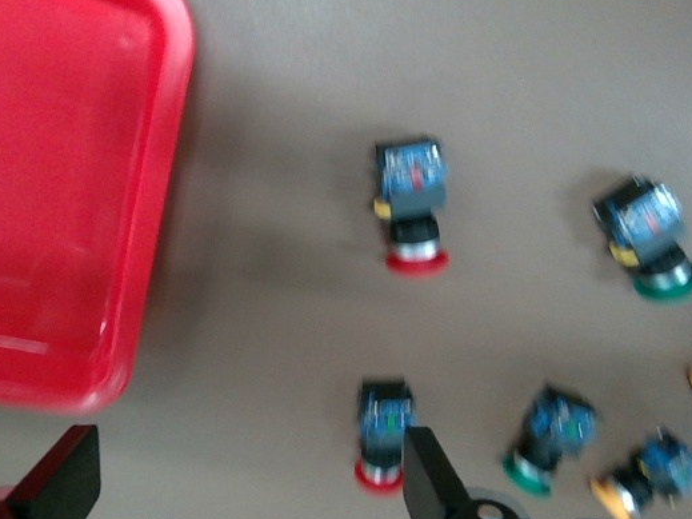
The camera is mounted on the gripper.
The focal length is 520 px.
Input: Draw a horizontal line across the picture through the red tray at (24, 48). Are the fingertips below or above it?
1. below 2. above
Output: 1
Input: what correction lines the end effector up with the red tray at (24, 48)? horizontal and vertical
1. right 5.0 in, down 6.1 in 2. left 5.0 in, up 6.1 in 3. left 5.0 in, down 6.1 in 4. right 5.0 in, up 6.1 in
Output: 2
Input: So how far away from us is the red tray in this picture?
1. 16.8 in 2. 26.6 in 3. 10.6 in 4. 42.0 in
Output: 3
